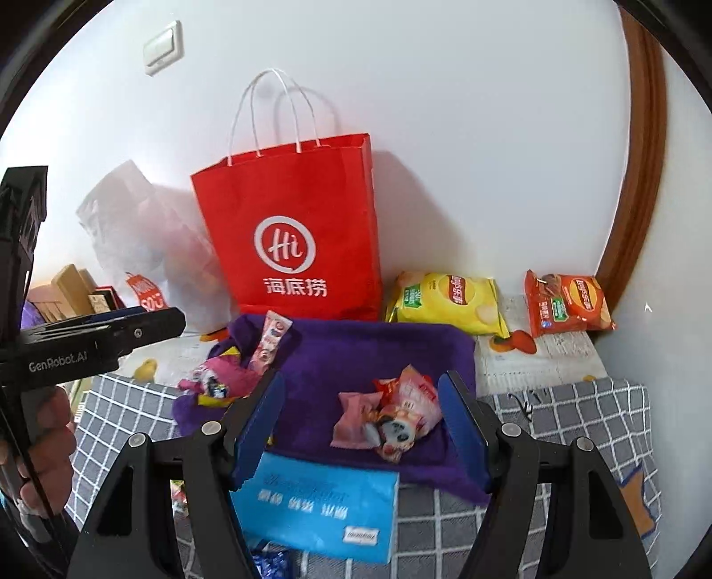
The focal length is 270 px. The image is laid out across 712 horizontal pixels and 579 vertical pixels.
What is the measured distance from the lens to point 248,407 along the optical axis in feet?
0.27

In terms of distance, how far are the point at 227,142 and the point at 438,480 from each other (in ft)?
1.70

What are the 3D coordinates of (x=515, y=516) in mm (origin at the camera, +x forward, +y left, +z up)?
(40, -34, -48)

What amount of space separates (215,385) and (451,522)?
0.968 ft

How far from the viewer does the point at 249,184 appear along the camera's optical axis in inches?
11.06

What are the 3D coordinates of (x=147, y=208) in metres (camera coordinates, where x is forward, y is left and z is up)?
(0.293, 0.314, 0.139)

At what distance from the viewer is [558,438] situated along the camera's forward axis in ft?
0.79

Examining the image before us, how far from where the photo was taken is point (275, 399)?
9.7 centimetres

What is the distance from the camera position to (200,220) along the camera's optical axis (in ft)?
1.40

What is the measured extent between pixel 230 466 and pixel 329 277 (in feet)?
1.01

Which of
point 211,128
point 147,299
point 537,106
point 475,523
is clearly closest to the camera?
point 475,523

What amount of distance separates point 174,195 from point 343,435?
490mm

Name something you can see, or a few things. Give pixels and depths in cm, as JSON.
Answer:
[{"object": "yellow chip bag", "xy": [450, 300], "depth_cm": 39.8}, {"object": "red paper bag", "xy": [293, 222], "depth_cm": 31.0}, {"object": "purple cloth", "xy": [365, 351], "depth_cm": 38.1}, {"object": "tall pink stick packet", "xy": [269, 343], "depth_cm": 36.8}, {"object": "orange chip bag", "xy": [565, 303], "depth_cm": 37.0}, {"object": "blue tissue pack", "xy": [321, 508], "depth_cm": 17.7}]

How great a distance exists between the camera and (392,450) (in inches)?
9.79

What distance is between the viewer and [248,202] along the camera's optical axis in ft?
0.98

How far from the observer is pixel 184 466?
0.05 metres

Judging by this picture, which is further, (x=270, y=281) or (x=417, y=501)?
(x=270, y=281)

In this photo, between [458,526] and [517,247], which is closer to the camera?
[458,526]
